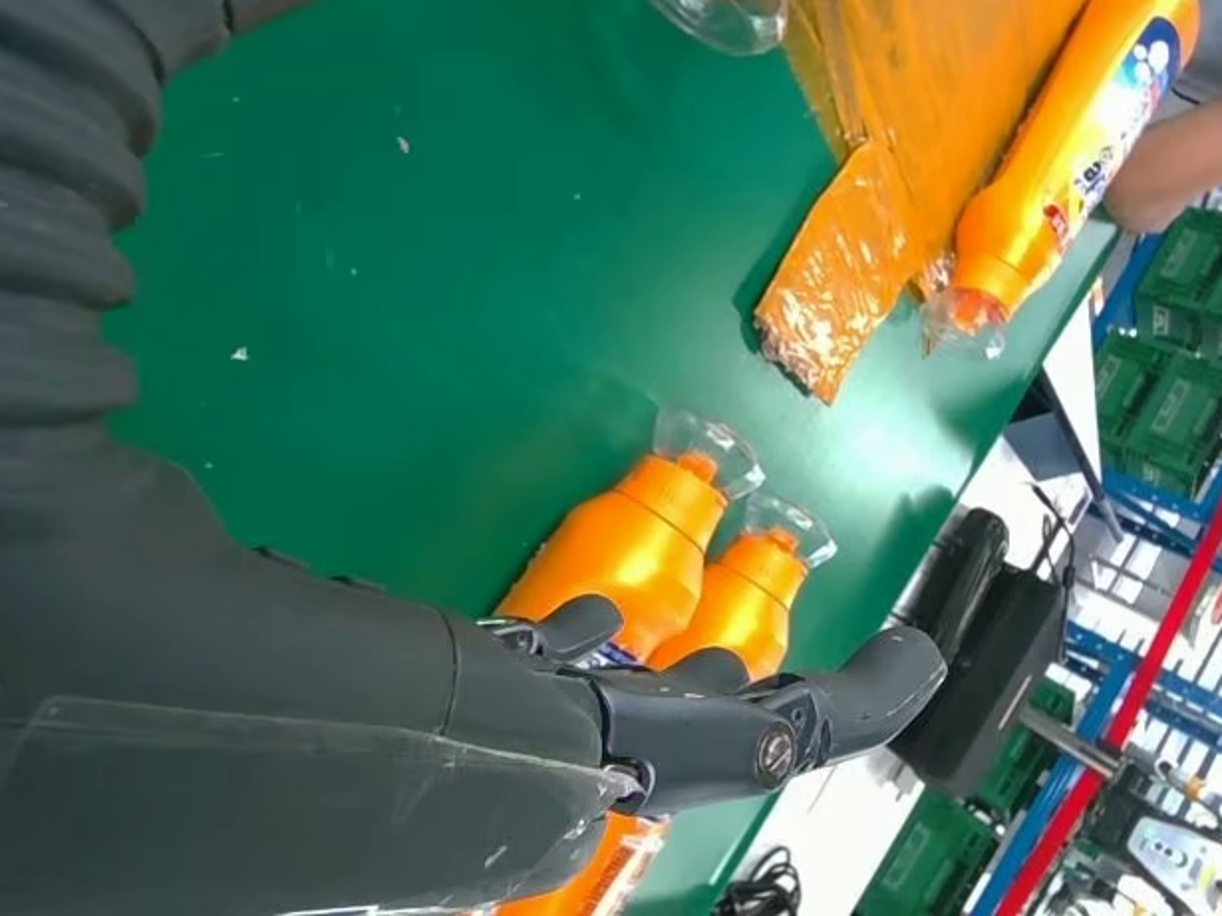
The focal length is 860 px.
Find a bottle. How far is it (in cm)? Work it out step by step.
Location: (1129, 46)
Edge pixels: (1016, 137), (1103, 189)
Apparent size = sqrt((1103 - 1016)**2 + (189 - 137)**2) = 101 px
Real size ~ 6.8 cm
Depth = focal length * real size / apparent size = 860 * 6.8 / 101 = 57.9 cm
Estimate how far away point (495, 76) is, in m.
0.303
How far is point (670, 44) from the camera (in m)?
0.356
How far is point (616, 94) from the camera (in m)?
0.345
